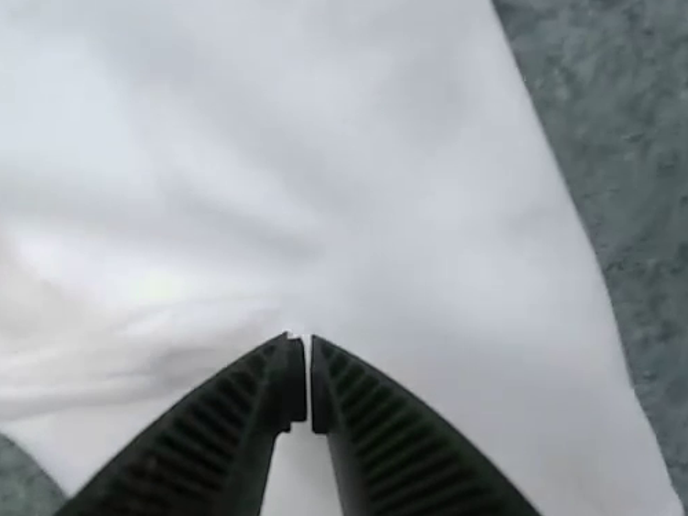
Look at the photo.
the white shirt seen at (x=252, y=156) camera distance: 0.130 m.
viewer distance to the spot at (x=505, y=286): 0.143 m.
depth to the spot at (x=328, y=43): 0.127 m.
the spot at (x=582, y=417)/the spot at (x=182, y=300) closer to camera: The spot at (x=182, y=300).
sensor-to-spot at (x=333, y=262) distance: 0.137 m.
